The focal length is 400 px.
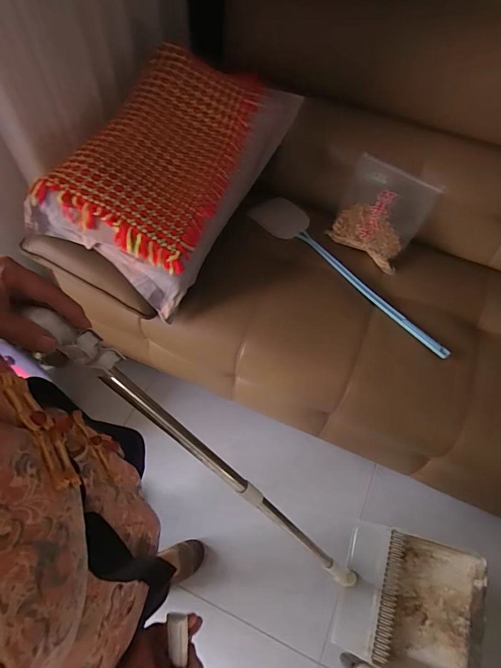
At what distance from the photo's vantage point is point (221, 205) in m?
1.031

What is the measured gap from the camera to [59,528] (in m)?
0.238

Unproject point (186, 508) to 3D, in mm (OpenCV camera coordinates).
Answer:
(-188, 516, 1180)

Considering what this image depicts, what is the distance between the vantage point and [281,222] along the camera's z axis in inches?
46.63

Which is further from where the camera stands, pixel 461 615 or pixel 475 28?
pixel 475 28

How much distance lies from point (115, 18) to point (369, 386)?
1205mm

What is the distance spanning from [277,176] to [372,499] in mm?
1106

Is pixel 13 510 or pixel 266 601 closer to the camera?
pixel 13 510

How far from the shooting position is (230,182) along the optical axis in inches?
42.30

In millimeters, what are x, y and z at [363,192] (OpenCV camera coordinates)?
(335, -418, 1181)

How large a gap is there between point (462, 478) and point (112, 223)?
1055 mm

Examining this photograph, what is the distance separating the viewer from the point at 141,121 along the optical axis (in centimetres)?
106.1

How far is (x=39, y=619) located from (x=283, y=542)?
1044 mm

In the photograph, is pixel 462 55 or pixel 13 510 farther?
pixel 462 55

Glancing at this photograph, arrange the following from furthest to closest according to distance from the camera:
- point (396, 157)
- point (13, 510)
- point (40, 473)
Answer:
point (396, 157)
point (40, 473)
point (13, 510)

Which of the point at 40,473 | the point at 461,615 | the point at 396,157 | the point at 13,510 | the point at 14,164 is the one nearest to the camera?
the point at 13,510

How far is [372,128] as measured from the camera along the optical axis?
45.01 inches

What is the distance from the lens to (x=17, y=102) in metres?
0.955

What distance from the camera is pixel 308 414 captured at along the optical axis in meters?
1.111

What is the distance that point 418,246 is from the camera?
1.157 m

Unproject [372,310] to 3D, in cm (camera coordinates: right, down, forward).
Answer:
(31.5, -6.2, 103.3)

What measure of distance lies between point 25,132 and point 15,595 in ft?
3.638

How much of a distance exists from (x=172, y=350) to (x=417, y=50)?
110.9 centimetres
